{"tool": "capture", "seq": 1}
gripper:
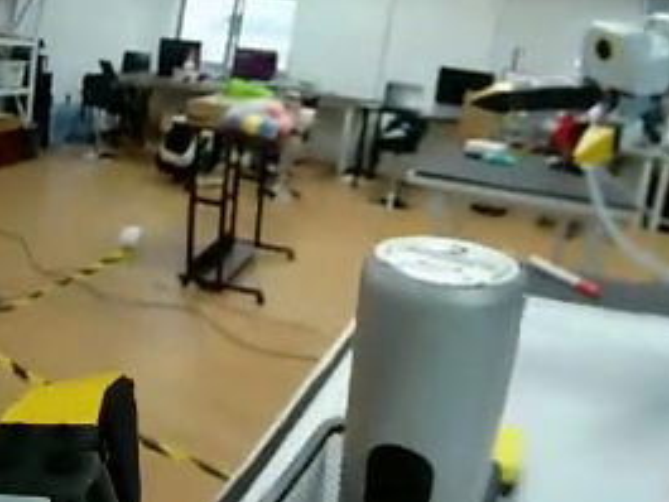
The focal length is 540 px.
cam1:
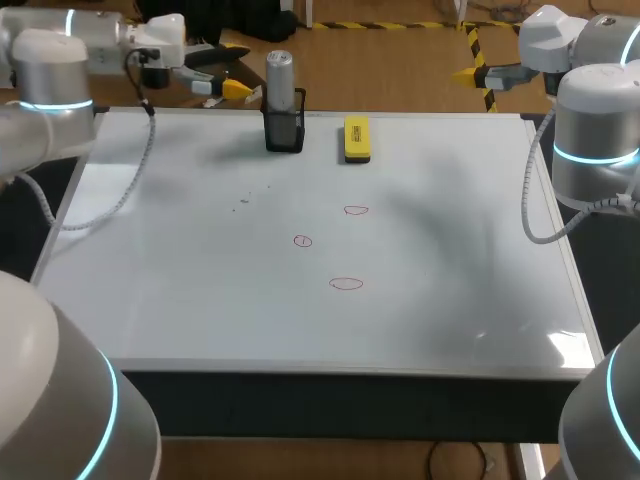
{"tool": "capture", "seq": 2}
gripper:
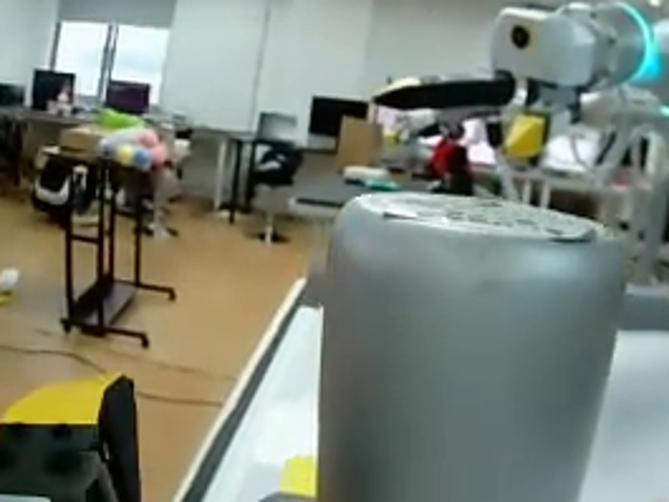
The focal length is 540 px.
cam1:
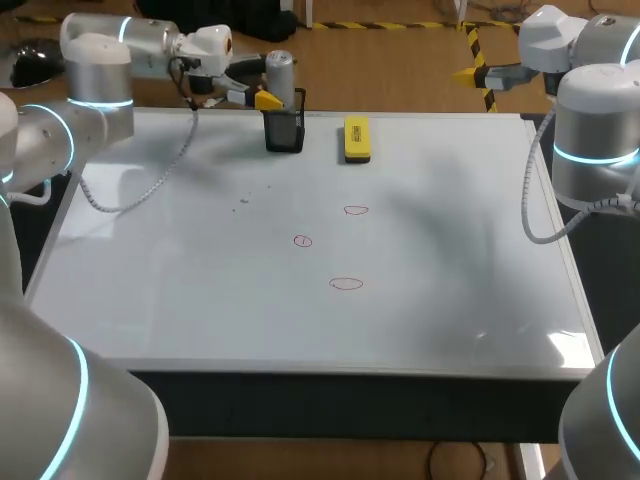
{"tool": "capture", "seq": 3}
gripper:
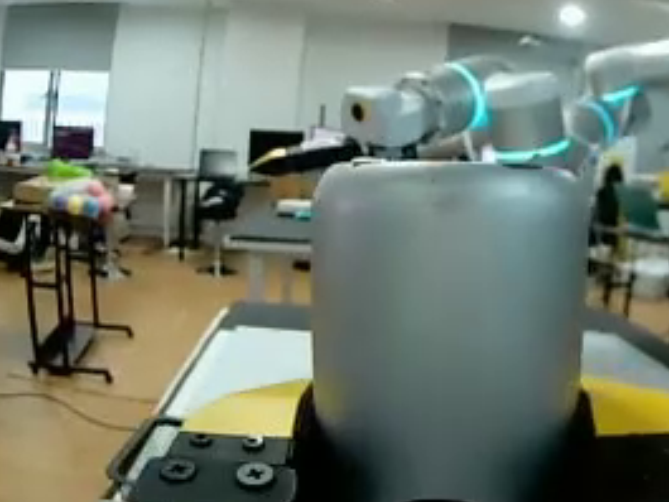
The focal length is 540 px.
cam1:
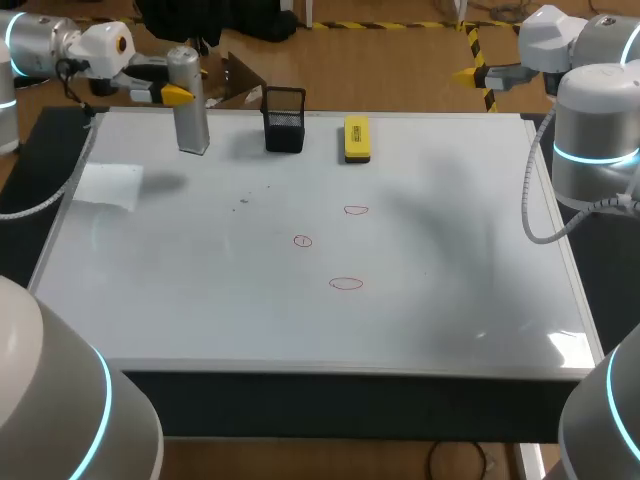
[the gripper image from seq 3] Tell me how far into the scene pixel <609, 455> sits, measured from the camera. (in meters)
0.07 meters
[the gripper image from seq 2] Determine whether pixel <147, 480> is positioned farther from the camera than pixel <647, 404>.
yep
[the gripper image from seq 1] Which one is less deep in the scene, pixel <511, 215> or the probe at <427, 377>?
the probe at <427, 377>
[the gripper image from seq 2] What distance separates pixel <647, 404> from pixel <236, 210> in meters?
4.73 meters
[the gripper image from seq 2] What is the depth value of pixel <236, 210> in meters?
4.95 meters
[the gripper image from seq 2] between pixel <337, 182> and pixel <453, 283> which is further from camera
pixel <337, 182>
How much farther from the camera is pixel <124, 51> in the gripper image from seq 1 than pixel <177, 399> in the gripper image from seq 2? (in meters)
3.18 meters
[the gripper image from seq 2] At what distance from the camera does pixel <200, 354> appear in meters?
2.21 meters
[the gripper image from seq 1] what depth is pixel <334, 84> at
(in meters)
4.86 meters
